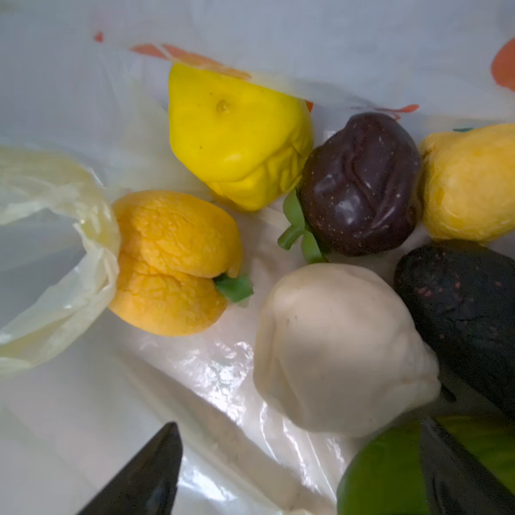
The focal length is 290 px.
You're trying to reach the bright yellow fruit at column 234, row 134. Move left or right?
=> Left, that's it.
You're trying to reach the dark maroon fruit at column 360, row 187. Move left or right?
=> Right, that's it.
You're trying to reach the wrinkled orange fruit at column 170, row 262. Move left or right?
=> Left, that's it.
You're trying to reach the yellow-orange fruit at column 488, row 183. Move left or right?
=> Right, that's it.
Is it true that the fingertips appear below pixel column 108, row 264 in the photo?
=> Yes.
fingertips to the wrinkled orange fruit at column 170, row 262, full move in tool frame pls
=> Shift 5.2 cm left, 3.3 cm up and 5.1 cm forward.
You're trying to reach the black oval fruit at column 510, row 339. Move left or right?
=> Right, that's it.
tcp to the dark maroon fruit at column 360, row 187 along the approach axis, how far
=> 5.9 cm more.
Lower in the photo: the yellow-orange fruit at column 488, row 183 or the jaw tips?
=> The jaw tips are lower in the photo.
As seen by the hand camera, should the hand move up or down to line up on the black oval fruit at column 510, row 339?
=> The answer is up.
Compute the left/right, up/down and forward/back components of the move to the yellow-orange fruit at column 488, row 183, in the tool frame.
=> The fingertips will meet the yellow-orange fruit at column 488, row 183 after a gripper-frame move of 8.2 cm right, 6.3 cm up and 6.1 cm forward.
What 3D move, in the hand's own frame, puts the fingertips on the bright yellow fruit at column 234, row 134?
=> Measured from the fingertips in the end effector's frame, the bright yellow fruit at column 234, row 134 lies 2.3 cm left, 8.0 cm up and 6.6 cm forward.
